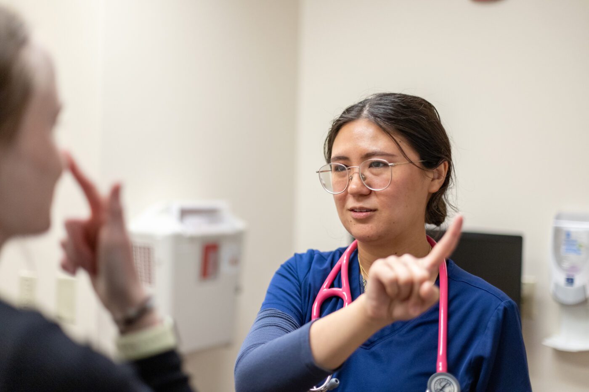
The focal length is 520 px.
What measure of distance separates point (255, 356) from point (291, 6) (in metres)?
1.99

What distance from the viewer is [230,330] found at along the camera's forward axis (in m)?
2.08

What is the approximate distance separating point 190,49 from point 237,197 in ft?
2.15

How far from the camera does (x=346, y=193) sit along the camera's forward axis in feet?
3.81

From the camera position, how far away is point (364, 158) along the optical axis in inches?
45.9

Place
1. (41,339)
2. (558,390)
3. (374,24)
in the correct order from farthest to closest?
(374,24)
(558,390)
(41,339)

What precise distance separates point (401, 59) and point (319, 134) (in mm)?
532

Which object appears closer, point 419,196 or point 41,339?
point 41,339

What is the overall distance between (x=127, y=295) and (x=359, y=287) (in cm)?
73

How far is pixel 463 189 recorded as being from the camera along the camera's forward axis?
2000 millimetres

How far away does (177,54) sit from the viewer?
6.64 ft

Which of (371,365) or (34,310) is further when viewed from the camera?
(371,365)

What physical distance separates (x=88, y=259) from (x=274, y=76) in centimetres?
203

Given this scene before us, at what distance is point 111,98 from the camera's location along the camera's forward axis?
181 cm

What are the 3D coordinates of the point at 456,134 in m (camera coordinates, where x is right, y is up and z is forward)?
(0.63, 0.24, 2.01)

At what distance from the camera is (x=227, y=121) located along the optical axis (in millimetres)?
2240

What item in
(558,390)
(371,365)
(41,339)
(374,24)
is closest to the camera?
(41,339)

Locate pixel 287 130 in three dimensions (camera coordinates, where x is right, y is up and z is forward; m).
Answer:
(-0.04, 0.32, 2.53)

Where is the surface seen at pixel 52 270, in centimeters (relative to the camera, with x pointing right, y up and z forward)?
(-91, -28, 196)

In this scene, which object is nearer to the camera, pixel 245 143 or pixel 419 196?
pixel 419 196

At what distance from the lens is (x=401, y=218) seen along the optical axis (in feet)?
3.75

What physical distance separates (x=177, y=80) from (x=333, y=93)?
29.1 inches

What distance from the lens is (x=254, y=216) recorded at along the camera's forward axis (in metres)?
2.37
